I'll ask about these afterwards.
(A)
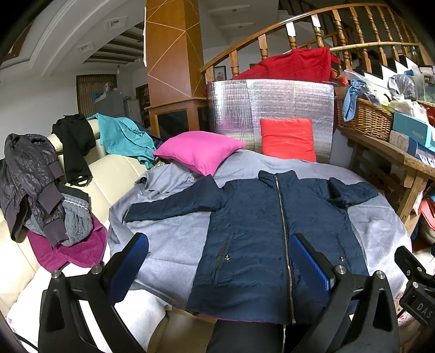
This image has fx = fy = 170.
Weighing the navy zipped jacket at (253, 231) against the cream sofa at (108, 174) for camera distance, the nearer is the navy zipped jacket.
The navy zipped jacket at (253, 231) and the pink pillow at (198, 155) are 19 inches apart.
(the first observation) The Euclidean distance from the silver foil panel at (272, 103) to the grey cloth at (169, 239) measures 46 inches.
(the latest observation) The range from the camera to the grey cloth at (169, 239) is 19 inches.
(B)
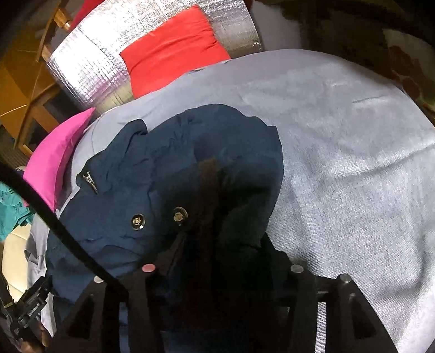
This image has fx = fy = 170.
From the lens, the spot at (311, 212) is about 5 inches away.
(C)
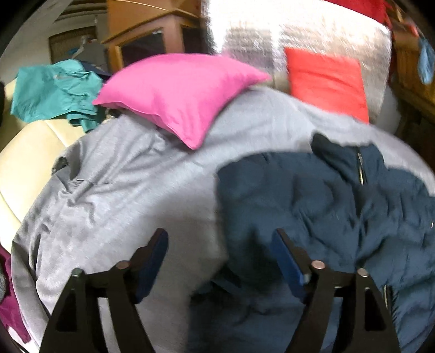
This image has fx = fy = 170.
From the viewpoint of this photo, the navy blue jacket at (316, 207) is 7 inches away.
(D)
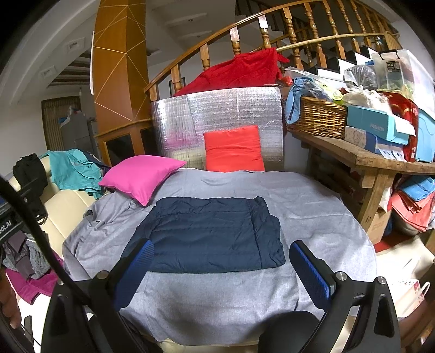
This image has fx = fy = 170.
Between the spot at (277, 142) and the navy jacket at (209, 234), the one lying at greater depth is the spot at (277, 142).
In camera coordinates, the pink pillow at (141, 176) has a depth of 31 inches.
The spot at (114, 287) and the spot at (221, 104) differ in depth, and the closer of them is the spot at (114, 287).
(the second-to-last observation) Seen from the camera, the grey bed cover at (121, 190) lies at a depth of 11 inches.
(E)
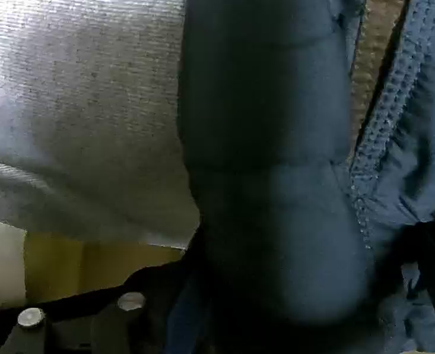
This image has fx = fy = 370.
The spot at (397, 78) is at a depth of 3 inches.
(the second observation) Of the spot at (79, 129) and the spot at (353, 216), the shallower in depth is the spot at (353, 216).
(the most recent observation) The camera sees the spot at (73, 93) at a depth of 4 inches.
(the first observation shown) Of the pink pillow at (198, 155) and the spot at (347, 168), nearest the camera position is the pink pillow at (198, 155).
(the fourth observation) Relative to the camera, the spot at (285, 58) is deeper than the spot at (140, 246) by 32 inches.
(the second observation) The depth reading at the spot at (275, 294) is 2 inches.
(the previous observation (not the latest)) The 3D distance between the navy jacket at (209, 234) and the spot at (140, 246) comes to 15 inches.
